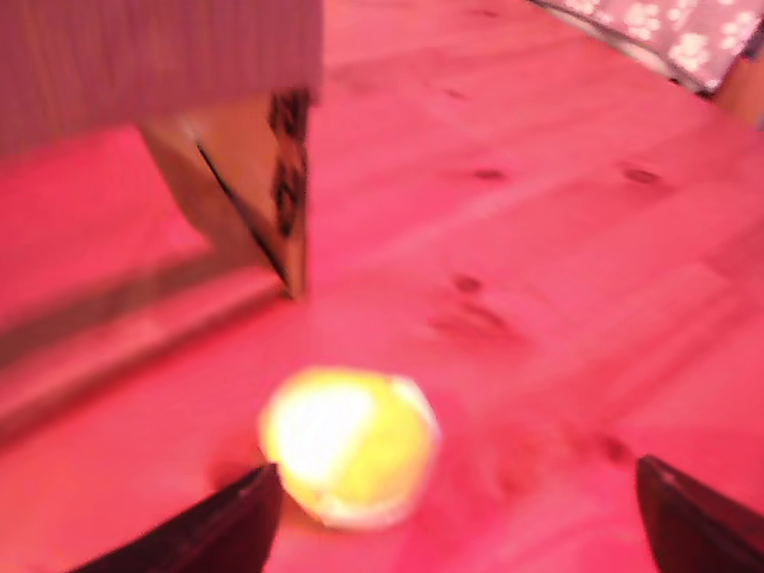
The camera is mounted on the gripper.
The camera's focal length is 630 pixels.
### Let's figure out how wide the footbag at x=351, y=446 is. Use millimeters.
62

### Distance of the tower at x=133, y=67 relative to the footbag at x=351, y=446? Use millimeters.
133

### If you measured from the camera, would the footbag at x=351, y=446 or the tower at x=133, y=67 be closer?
tower

